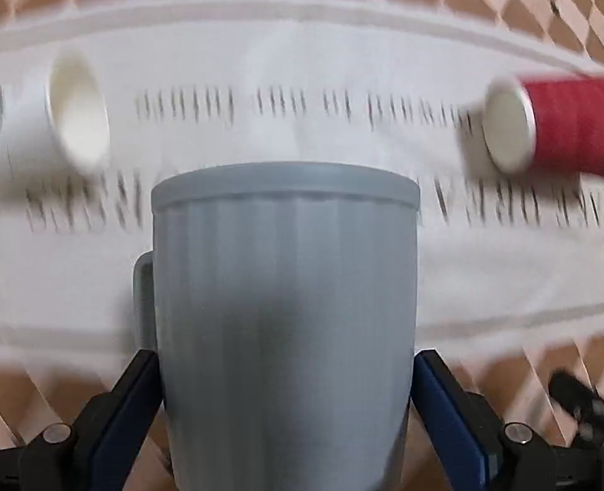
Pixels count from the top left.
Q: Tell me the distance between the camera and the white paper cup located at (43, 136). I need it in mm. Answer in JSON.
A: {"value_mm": 173}
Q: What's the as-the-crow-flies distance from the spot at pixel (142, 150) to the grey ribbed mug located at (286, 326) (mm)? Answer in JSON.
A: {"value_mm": 212}
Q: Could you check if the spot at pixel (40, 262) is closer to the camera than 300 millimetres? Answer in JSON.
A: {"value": true}
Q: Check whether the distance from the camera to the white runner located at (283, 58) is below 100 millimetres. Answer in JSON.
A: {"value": false}
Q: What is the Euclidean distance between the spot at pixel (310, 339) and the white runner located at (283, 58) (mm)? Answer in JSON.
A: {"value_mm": 238}
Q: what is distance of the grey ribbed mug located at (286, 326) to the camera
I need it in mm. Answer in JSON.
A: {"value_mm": 77}
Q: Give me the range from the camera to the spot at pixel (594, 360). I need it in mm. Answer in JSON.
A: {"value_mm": 285}
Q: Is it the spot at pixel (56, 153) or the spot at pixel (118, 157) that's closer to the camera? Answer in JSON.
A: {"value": "spot at pixel (56, 153)"}
